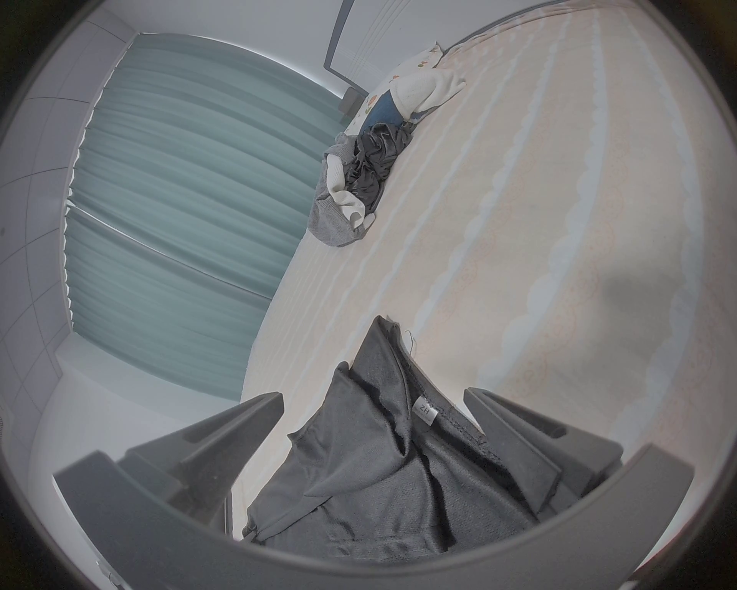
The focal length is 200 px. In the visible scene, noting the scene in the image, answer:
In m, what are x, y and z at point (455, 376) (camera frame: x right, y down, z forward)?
(0.058, 0.054, 0.121)

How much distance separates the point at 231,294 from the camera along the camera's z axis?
1.513 meters

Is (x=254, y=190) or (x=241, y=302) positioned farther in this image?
(x=241, y=302)

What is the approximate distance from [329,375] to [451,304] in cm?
18.7

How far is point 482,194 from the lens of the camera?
153 mm

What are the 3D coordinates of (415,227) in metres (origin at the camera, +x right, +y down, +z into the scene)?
(0.055, -0.079, 0.221)

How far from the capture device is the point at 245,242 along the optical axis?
137.8cm

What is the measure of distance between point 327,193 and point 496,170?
274 millimetres

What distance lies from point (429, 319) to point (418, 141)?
0.348 metres

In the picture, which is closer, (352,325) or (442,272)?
(442,272)

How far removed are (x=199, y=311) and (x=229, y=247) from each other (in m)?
0.686

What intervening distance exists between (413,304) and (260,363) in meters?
0.866

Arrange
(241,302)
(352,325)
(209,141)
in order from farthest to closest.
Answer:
1. (241,302)
2. (209,141)
3. (352,325)

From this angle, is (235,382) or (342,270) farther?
(235,382)

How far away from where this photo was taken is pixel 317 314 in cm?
38.2

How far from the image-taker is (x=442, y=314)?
150mm

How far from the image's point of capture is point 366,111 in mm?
554

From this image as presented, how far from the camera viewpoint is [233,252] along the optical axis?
4.521 feet

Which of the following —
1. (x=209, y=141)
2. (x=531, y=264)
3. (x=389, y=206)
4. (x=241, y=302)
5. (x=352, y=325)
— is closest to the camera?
(x=531, y=264)

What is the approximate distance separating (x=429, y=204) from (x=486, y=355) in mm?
179

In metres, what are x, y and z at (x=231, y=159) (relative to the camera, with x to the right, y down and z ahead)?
(-0.969, -0.960, 1.065)

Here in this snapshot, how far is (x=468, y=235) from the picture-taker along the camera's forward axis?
15.4 centimetres

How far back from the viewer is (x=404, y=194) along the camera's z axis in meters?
0.277
